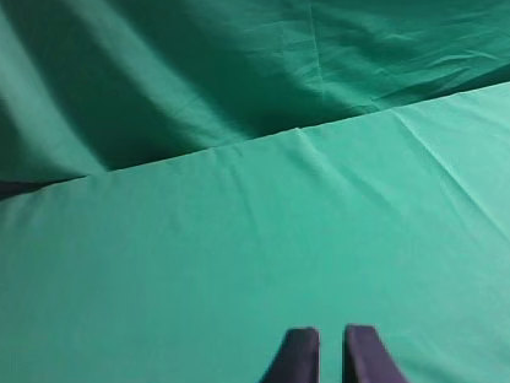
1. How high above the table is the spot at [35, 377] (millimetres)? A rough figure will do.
0mm
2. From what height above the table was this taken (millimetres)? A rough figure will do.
379mm
